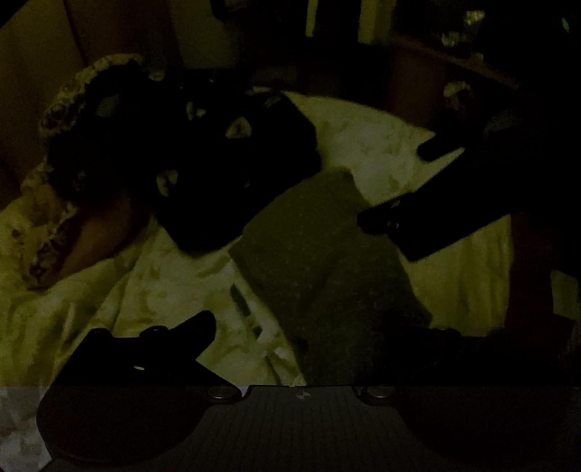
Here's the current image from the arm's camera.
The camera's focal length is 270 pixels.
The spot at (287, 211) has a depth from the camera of 32 cm.
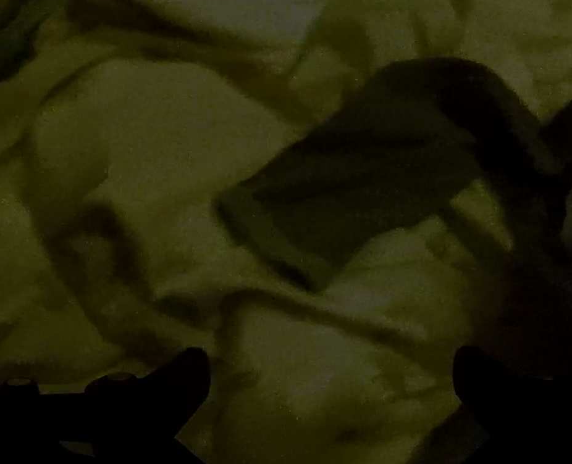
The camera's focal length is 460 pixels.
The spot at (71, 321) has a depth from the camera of 26 cm.
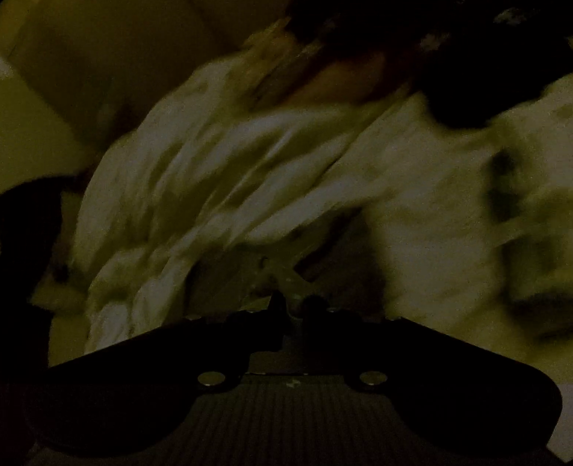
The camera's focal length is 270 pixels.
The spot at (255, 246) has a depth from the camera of 42 cm.
